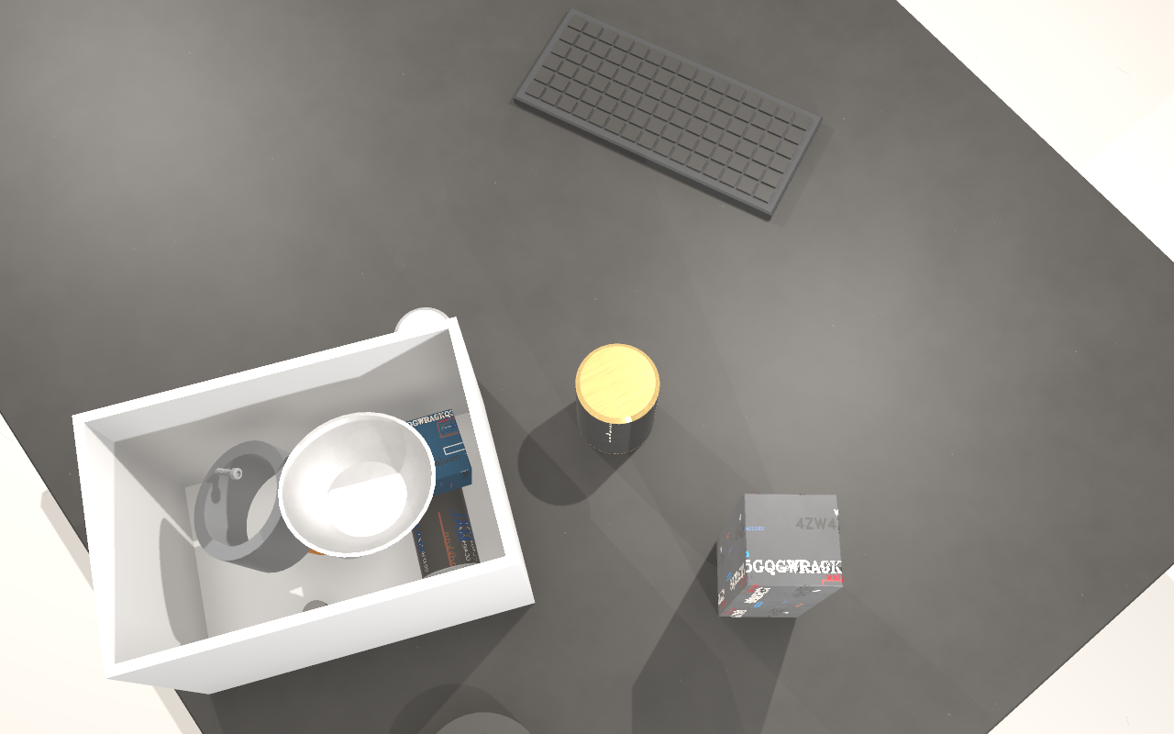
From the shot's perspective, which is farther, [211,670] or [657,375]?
[657,375]

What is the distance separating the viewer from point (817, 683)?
0.976 meters

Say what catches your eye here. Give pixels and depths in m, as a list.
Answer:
- bolt (231,473): 0.879 m

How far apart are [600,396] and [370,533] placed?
229 millimetres

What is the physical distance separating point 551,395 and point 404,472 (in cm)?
22.7

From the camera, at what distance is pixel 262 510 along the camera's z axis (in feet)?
3.374

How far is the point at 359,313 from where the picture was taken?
1.097 metres

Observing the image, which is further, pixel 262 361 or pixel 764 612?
pixel 262 361

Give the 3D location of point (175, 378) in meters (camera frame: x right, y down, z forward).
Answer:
(-0.404, 0.011, 1.076)

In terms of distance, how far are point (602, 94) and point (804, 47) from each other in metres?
0.232

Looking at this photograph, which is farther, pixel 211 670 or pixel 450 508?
pixel 450 508

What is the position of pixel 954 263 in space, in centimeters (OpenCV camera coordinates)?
(37.2, -10.4, 111.0)

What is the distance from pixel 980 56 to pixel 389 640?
59.79 inches

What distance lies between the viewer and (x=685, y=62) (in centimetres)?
117.2

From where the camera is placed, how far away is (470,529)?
98.8cm

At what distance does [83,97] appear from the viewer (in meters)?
1.183

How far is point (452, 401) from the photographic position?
1.016m

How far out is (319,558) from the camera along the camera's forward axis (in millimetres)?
1013
